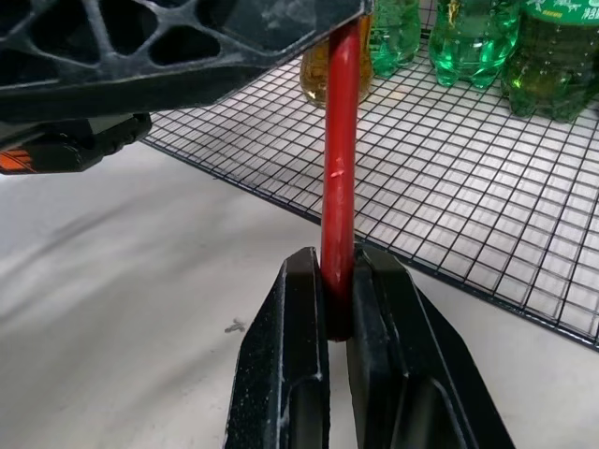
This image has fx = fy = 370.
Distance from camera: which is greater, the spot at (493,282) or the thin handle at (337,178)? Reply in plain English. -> The spot at (493,282) is deeper.
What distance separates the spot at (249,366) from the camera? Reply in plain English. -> It's about 6.1 cm away.
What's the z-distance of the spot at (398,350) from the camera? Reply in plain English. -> It's about 6.1 cm away.
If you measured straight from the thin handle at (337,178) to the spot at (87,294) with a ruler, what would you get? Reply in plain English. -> Around 16.1 cm.
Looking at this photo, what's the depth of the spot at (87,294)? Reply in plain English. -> That's 18.4 cm.
